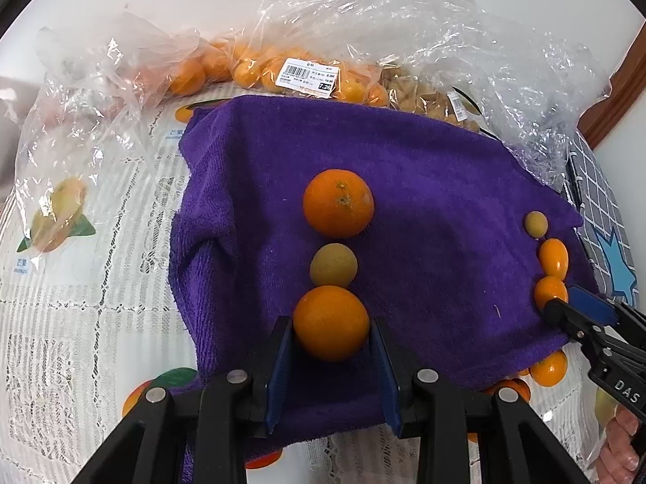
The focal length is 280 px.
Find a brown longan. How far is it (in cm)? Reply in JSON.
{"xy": [334, 264], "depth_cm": 13.6}
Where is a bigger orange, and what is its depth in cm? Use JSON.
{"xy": [337, 203], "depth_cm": 14.5}
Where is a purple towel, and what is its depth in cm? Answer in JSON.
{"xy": [425, 213], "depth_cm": 19.7}
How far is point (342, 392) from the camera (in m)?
0.124
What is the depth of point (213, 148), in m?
0.141
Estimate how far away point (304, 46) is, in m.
0.228
